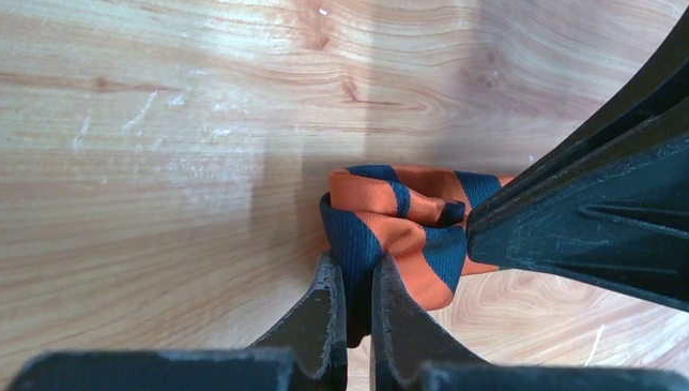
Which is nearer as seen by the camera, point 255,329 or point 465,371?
point 465,371

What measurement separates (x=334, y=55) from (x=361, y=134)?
0.094 feet

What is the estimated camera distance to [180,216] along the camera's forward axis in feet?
0.438

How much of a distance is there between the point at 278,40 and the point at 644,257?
13.3 cm

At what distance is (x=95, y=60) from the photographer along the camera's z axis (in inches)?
4.60

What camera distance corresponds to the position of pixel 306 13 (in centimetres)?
14.9

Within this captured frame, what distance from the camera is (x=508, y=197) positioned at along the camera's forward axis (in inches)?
5.93

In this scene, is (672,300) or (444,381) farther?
(672,300)

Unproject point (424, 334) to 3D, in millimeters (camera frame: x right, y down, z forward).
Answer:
(14, 25, 82)

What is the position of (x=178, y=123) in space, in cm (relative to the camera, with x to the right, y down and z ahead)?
(-4.6, -2.0, 13.0)

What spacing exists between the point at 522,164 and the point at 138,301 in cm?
18.2

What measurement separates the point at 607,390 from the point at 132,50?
0.126 meters

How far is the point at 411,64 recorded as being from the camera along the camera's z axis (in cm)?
17.7

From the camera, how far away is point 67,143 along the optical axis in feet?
0.379

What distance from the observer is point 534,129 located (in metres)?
0.230

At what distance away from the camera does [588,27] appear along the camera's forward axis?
0.248 metres
